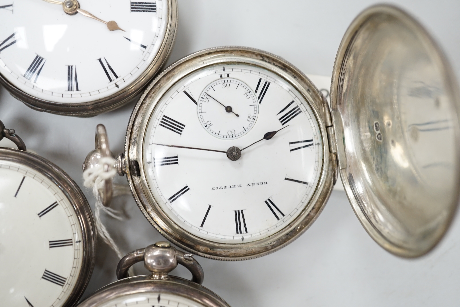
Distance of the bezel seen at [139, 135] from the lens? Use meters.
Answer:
0.113 meters
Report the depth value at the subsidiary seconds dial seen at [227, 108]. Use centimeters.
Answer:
11.3 centimeters
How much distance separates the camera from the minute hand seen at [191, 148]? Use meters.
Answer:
0.113 meters
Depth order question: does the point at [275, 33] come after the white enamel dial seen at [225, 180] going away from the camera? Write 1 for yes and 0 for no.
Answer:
1
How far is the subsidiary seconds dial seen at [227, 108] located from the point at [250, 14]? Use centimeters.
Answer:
3.4 centimeters
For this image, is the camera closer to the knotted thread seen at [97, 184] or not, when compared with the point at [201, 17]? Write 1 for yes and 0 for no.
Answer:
1
